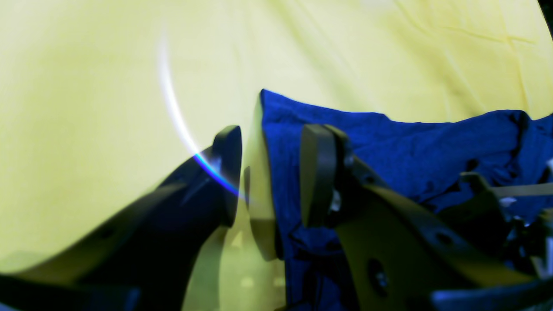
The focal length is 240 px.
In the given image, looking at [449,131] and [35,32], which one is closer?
[35,32]

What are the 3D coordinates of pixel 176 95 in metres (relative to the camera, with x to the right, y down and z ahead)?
(-0.074, -0.044, 0.176)

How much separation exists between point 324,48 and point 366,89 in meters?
0.058

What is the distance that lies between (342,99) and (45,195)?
23.2 centimetres

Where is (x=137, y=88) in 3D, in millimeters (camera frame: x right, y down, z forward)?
(-98, -47, 168)

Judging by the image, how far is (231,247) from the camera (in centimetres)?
17.9

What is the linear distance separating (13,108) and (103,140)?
0.051 m

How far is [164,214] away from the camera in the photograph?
0.231 ft

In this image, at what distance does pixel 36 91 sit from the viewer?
148 mm

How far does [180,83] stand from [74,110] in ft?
0.223

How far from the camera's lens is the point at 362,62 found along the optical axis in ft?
0.778

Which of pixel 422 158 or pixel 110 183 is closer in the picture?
pixel 110 183

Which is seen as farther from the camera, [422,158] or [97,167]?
[422,158]

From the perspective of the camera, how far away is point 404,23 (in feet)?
0.879

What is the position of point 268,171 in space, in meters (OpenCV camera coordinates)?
(-0.007, 0.013, 0.196)

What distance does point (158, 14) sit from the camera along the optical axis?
0.583ft

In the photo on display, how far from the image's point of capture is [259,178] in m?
0.193

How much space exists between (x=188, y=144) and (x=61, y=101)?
81mm

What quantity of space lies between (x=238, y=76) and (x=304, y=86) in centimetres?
6.0

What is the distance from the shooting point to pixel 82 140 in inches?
6.03

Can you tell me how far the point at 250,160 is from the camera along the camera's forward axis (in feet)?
0.628
